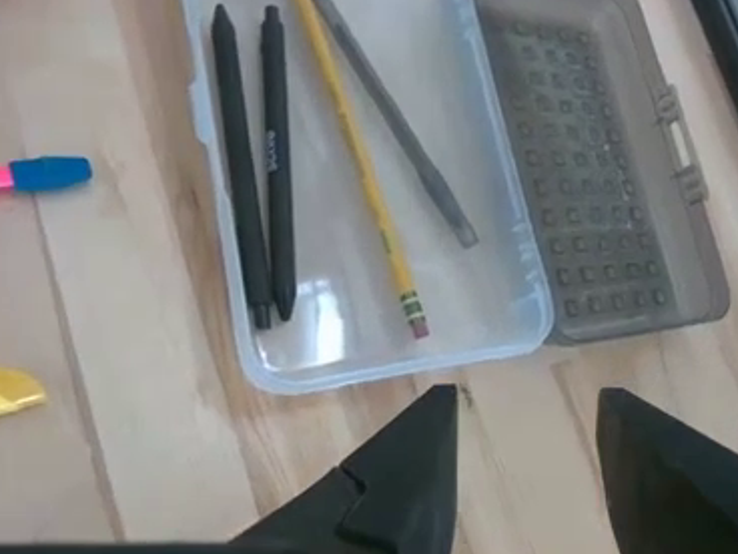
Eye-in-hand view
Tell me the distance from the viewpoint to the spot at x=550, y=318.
approx. 10.8 inches

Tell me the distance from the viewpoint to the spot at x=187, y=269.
approx. 10.5 inches

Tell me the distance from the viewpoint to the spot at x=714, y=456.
approx. 2.9 inches

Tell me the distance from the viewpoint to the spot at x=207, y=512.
approx. 9.5 inches

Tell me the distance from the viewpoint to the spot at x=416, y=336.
approx. 11.1 inches

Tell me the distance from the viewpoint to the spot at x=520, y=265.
approx. 11.5 inches

